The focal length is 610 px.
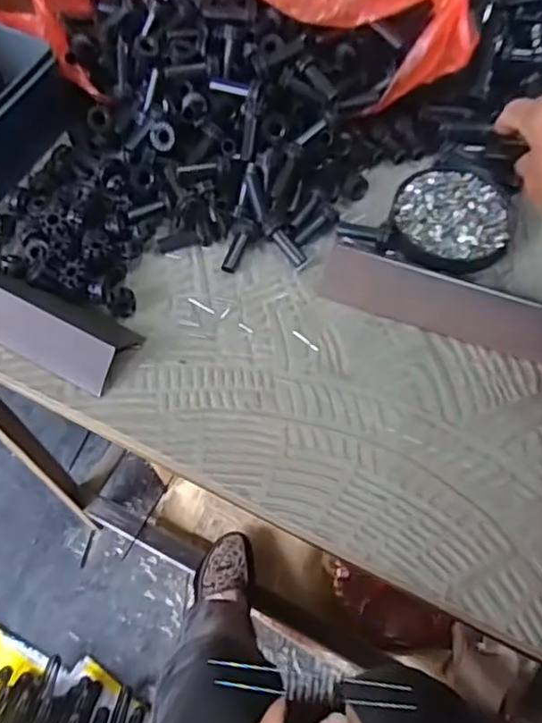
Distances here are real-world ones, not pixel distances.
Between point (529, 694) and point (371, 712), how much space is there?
0.728 meters

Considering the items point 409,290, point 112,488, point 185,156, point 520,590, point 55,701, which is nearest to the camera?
point 520,590

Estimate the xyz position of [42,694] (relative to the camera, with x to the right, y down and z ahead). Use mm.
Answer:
(-383, 559, 980)

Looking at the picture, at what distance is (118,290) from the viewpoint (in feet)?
1.303

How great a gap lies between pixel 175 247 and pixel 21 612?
3.059ft

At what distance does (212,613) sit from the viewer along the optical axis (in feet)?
2.346

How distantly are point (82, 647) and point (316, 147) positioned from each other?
95.6 cm

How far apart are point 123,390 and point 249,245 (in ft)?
0.458

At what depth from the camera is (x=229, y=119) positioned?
0.450m

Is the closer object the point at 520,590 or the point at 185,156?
the point at 520,590

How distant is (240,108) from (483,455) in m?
0.285

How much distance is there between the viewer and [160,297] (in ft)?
1.377

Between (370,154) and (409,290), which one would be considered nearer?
(409,290)

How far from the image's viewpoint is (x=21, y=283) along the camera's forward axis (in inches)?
16.01

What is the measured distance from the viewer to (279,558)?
3.332ft

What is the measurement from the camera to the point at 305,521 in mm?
343

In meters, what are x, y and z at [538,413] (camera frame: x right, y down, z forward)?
(0.165, 0.033, 0.385)

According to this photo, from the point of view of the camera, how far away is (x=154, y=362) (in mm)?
393

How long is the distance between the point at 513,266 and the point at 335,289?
0.432 ft

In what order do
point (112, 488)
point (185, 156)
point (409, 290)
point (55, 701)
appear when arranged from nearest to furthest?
point (409, 290)
point (185, 156)
point (55, 701)
point (112, 488)

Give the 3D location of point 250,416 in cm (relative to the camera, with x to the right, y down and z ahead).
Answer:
(-1.3, 3.5, 37.6)

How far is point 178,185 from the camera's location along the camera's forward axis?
1.438ft
